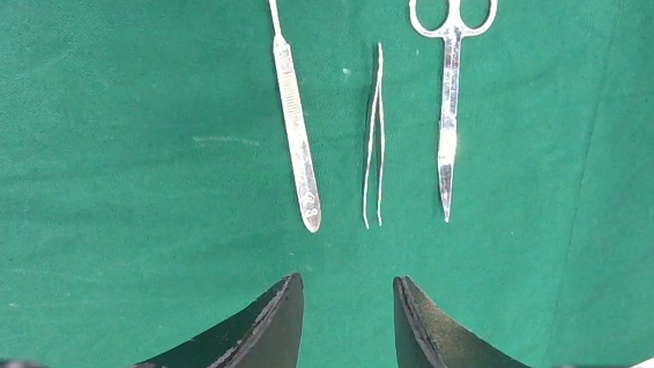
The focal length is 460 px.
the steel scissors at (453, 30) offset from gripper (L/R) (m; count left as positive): -0.050
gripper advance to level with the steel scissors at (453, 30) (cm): 15.5
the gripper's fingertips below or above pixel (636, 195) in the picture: below
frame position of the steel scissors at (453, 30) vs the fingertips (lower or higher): higher
